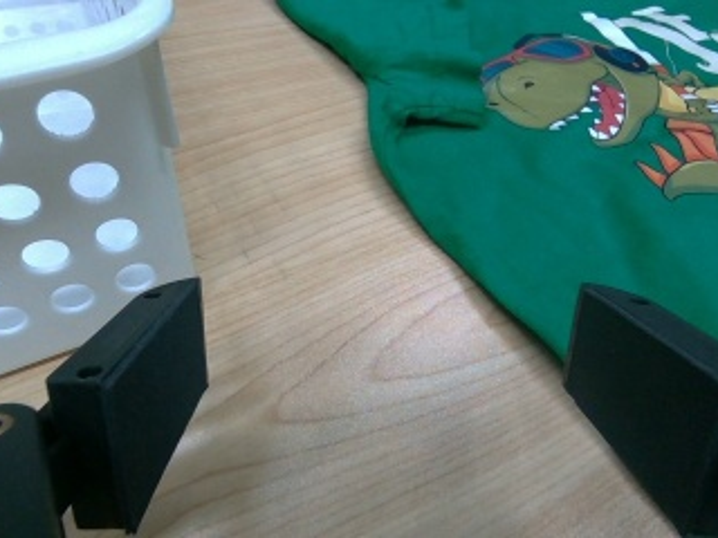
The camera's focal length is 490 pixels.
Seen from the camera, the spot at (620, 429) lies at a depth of 8.4 centimeters.
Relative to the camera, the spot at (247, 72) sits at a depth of 23.3 centimeters.
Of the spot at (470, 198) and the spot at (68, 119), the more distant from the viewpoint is the spot at (470, 198).
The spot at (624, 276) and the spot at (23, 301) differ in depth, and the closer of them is the spot at (23, 301).
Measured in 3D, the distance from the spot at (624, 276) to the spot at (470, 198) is 5.6 centimeters.
